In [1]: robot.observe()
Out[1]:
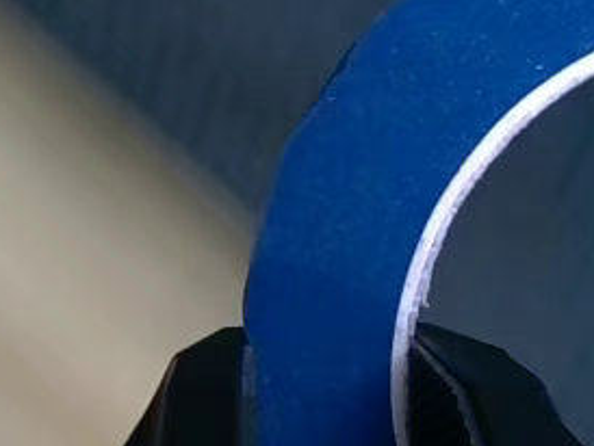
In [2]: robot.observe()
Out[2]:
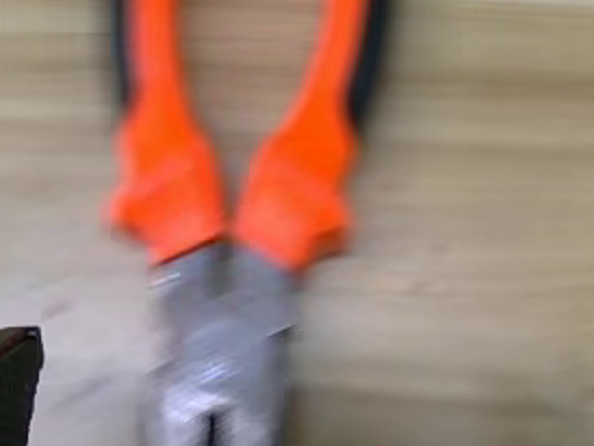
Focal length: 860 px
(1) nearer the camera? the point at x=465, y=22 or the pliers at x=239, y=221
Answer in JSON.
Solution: {"estimate": "pliers at x=239, y=221"}
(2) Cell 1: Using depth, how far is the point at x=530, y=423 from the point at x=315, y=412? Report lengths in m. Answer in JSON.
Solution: {"estimate_m": 0.026}
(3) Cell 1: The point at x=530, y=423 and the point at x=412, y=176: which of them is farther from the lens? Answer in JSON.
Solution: {"estimate": "point at x=412, y=176"}
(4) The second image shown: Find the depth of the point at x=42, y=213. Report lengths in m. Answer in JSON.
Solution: {"estimate_m": 0.168}
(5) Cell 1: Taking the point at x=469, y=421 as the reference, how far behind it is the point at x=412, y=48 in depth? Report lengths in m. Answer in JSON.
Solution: {"estimate_m": 0.022}
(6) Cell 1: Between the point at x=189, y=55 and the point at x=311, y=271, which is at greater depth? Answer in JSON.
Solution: {"estimate": "point at x=189, y=55"}
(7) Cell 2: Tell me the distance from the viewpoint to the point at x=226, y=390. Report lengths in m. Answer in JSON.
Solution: {"estimate_m": 0.145}
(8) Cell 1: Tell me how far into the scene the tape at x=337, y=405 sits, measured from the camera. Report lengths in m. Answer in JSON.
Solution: {"estimate_m": 0.095}
